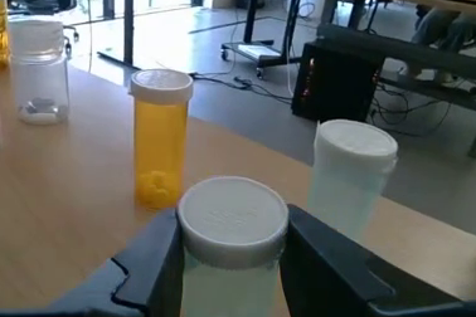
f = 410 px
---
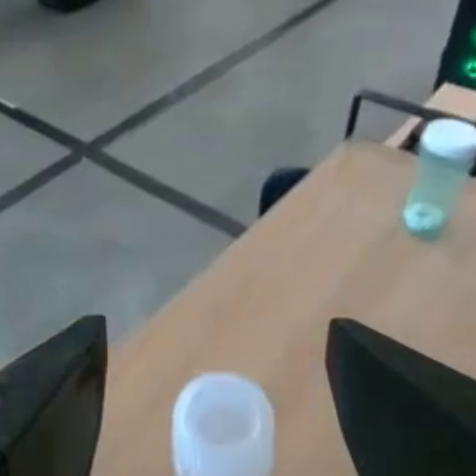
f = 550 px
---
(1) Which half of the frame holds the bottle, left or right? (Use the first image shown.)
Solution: left
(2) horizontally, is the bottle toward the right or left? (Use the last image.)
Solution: right
